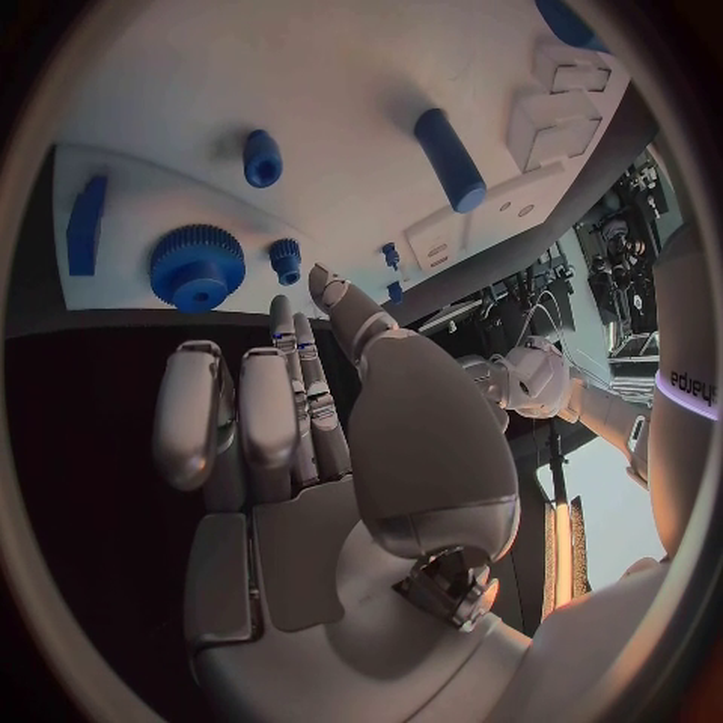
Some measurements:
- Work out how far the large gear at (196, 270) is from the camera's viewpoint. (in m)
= 0.088
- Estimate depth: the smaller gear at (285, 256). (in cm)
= 12.6
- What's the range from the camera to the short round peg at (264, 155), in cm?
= 4.9
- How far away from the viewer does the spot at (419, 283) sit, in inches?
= 13.2
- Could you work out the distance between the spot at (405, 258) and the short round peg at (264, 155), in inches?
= 7.8
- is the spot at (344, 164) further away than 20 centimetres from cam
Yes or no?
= No
